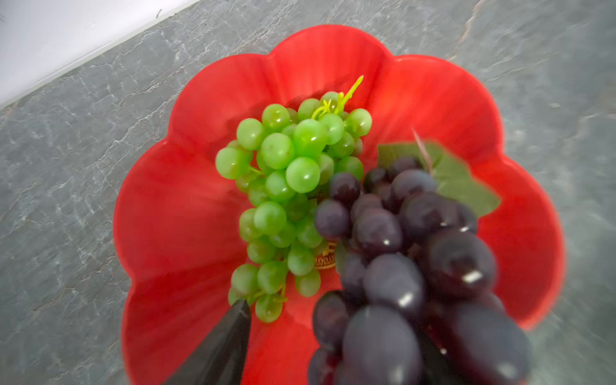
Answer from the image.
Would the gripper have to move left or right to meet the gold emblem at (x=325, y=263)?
right
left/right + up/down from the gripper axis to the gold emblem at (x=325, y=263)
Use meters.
0.013 to the right, 0.029 down
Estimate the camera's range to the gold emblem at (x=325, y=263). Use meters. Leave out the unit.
0.158
